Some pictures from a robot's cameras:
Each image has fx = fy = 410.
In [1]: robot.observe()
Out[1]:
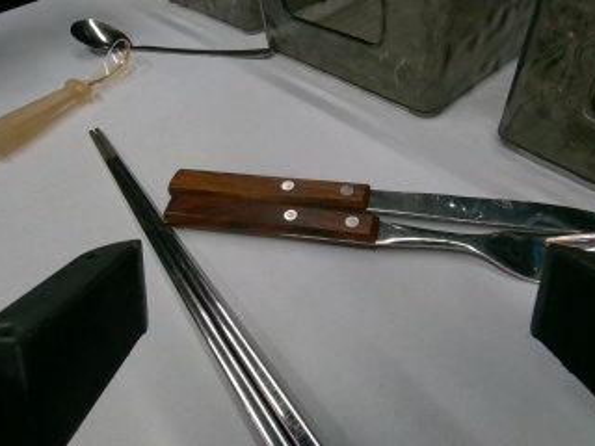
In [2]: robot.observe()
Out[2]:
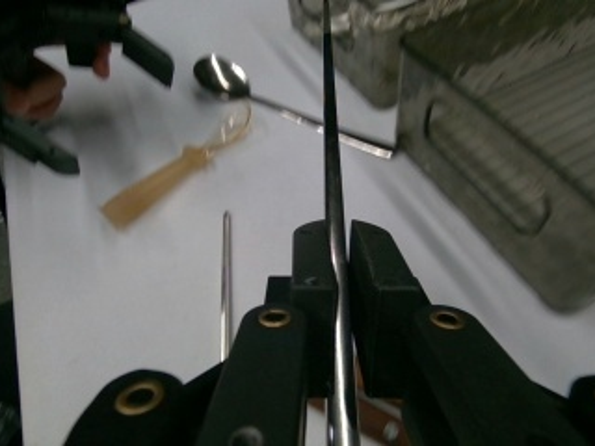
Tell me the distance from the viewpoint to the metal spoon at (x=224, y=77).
approx. 32 cm
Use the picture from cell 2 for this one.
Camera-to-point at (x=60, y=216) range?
approx. 28 cm
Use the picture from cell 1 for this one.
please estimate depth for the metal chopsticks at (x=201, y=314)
approx. 16 cm
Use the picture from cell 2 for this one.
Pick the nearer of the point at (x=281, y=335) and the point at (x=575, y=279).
the point at (x=281, y=335)
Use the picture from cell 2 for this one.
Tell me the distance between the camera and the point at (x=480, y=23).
approx. 23 cm
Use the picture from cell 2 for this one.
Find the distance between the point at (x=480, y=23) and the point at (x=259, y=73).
approx. 18 cm
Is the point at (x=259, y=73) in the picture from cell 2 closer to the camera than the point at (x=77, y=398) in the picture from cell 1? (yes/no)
no
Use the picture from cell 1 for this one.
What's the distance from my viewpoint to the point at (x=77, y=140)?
approx. 26 cm
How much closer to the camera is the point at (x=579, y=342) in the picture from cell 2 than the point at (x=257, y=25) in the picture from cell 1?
13 cm
